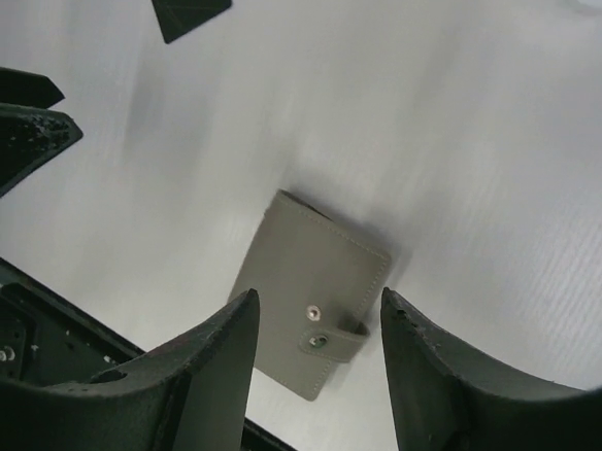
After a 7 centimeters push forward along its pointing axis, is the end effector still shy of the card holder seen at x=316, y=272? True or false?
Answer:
false
